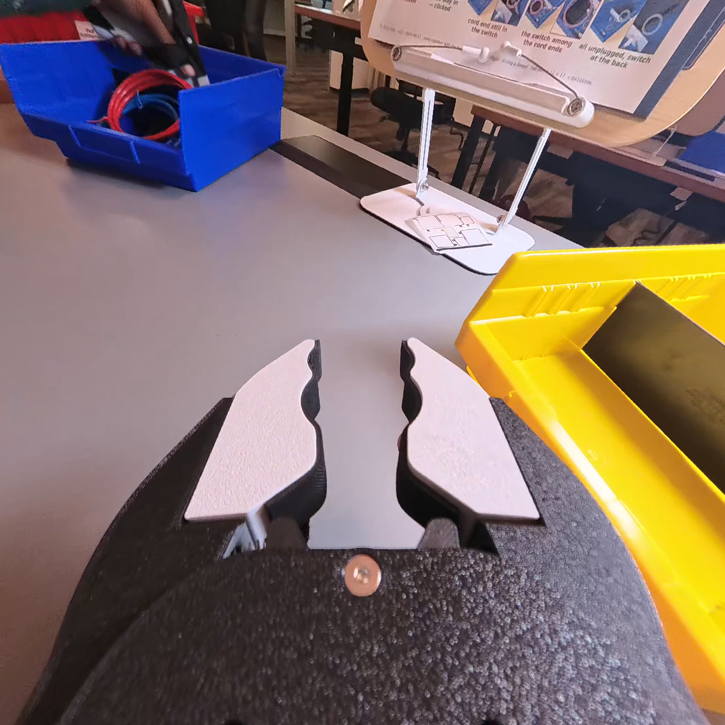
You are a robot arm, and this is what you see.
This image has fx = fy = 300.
Between the blue bin at (231, 118) and the yellow bin at (568, 413), which is at greater depth?
the blue bin

quick q: the grey table at (177, 293) farther from cam than the spot at pixel (360, 195)?
nope

How far into the scene is the dark divider at (675, 371), counting from the camera?
23.1 cm

Seen from the camera, which is farther off, the white stand at (452, 234) or the spot at pixel (178, 316)?
the white stand at (452, 234)

Of the spot at pixel (418, 43) and the instruction board at (550, 46), which has the smaller depth?
the instruction board at (550, 46)

